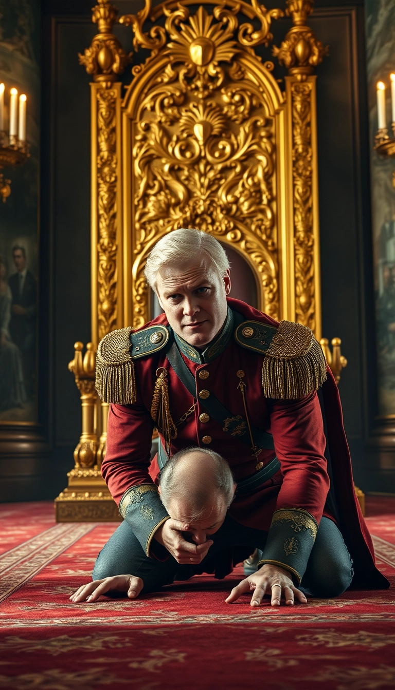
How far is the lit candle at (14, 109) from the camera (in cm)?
595.3
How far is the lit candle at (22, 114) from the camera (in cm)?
599.6
